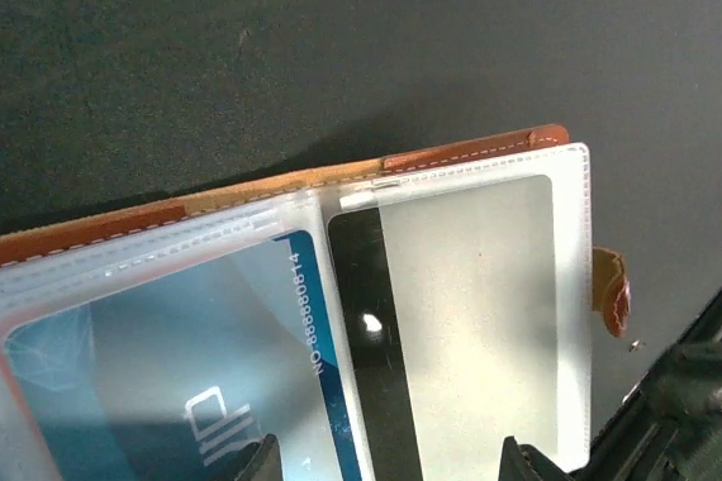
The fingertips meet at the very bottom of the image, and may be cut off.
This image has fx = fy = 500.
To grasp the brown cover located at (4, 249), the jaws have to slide left.
